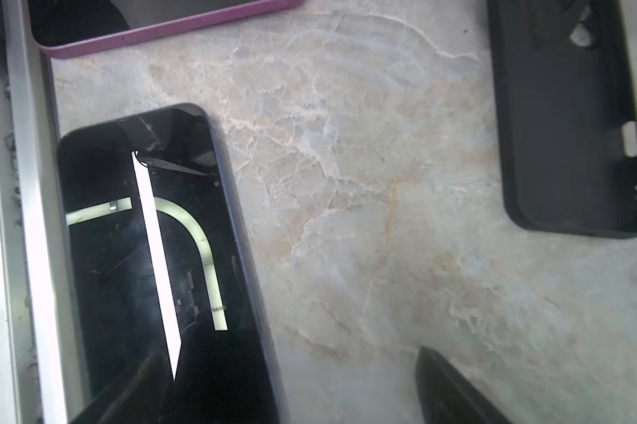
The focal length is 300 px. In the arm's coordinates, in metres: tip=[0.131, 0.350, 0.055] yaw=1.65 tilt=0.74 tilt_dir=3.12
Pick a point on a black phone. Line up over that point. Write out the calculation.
Black phone: at (163, 274)
Going straight down, the gripper lands at: (279, 342)
Error right in the image ≈ -0.053 m
Error up in the image ≈ 0.027 m
Image right, in the arm's axes = (cos(yaw), sin(yaw)) = (cos(1.65), sin(1.65)) = (-0.079, 0.997)
Image up, in the arm's axes = (-sin(yaw), cos(yaw)) = (-0.997, -0.079)
Move = error right × image right + error up × image up = -0.053 × (-0.079, 0.997) + 0.027 × (-0.997, -0.079) = (-0.023, -0.055) m
Goal = tip + move = (0.131, 0.350) + (-0.023, -0.055) = (0.108, 0.295) m
Distance to move = √((-0.023)² + (-0.055)²) = 0.060 m
Lined up to begin with (within 0.02 m)? 0.060 ≥ 0.02, so no
